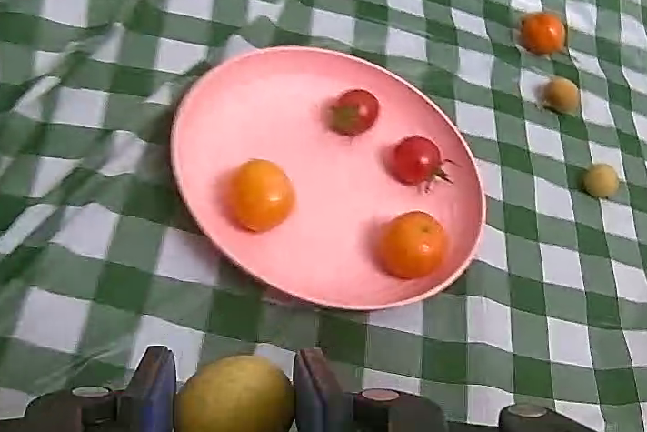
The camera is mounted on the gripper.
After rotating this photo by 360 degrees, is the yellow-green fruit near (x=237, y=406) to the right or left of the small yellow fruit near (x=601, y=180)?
left
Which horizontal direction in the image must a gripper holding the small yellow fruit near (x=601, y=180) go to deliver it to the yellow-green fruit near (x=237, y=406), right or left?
left
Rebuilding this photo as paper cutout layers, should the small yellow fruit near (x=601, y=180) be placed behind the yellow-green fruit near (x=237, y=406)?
yes
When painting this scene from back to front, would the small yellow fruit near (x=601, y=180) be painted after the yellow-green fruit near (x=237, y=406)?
no
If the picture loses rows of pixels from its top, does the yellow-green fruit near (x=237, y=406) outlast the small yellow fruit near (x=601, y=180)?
yes
